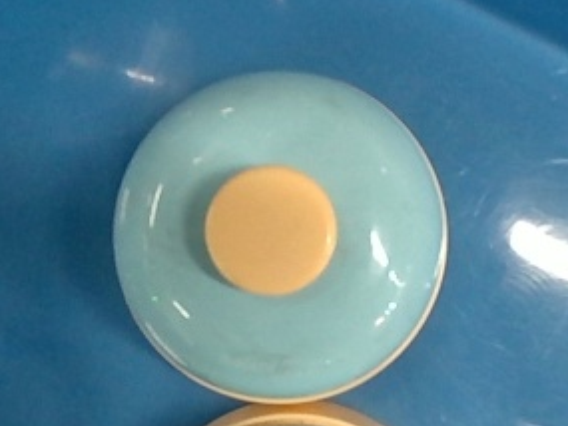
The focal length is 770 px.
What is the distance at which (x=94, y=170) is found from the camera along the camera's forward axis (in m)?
0.163

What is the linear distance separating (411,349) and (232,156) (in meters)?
0.060

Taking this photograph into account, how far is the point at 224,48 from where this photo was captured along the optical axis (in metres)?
0.164

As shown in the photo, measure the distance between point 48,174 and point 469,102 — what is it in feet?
0.289

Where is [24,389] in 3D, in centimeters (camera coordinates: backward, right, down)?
(-16.1, -5.3, 3.6)

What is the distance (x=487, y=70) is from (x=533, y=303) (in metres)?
0.050

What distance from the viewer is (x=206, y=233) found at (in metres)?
0.119

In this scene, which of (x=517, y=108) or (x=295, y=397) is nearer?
(x=295, y=397)

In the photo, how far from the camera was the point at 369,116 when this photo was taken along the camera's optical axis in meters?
0.128

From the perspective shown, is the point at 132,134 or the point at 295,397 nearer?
the point at 295,397

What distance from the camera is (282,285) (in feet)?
0.385

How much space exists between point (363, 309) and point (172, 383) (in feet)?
0.174

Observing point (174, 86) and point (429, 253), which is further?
point (174, 86)

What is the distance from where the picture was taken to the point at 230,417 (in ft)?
0.492

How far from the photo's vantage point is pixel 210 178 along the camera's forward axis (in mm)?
124

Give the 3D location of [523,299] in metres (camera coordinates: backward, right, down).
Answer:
(-0.156, 0.050, 0.018)

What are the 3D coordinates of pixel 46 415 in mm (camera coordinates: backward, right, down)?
(-160, -49, 42)

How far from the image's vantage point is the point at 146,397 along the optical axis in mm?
159

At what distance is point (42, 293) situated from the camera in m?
0.162

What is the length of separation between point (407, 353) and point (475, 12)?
72mm

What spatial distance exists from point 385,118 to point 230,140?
1.05 inches
